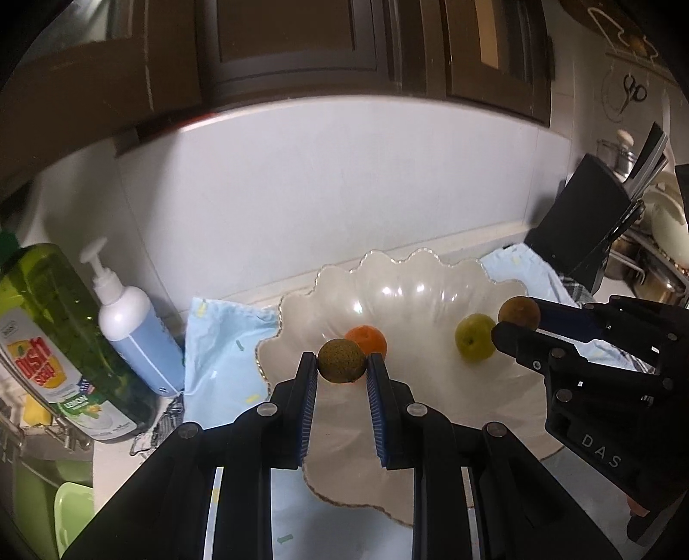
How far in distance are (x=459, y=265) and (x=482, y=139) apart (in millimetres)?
185

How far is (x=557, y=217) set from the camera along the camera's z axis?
322mm

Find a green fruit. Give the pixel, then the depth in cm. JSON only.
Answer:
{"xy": [475, 343], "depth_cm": 23.1}

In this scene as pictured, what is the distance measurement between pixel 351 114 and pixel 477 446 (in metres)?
0.267

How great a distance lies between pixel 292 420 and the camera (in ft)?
0.237

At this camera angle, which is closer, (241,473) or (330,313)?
(241,473)

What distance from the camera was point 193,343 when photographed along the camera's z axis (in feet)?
0.811

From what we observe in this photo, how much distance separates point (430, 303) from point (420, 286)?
2.4cm

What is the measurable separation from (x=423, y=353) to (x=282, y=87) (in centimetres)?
38.3

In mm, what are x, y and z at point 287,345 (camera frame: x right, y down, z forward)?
(-49, 48, 234)

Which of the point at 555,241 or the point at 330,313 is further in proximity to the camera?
the point at 555,241

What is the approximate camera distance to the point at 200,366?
249 millimetres

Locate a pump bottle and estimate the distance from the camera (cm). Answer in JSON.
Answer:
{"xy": [134, 328], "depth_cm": 17.6}

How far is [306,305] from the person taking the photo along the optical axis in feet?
0.871

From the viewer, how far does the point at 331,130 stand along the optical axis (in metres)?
0.217

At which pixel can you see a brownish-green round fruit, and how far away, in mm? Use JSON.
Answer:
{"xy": [342, 361], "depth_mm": 114}

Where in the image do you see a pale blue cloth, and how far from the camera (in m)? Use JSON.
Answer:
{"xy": [224, 340], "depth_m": 0.272}

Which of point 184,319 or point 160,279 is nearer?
point 160,279

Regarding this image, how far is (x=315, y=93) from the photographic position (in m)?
0.250

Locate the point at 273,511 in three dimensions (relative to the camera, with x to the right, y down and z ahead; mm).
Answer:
(-54, 175, 152)

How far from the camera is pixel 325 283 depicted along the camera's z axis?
283 millimetres

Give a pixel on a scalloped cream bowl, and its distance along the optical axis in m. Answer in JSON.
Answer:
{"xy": [414, 293], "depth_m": 0.304}
